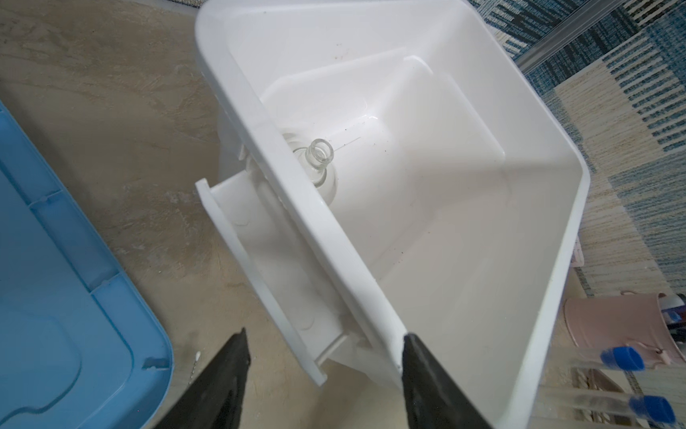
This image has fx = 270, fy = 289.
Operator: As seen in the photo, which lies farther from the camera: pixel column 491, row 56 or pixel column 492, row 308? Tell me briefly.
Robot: Pixel column 491, row 56, by depth.
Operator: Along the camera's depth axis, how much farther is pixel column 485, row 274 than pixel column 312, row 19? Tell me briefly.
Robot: Around 7.8 cm, I think.
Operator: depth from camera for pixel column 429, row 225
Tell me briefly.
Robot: About 37.9 cm.
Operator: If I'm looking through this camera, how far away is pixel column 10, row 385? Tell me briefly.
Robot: Looks like 15.7 cm.
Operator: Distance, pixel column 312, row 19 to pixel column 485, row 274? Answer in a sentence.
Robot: It's about 22.9 cm.
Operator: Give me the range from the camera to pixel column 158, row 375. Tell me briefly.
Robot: 19.5 cm, roughly.
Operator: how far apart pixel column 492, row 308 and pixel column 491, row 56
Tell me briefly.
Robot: Around 23.7 cm.
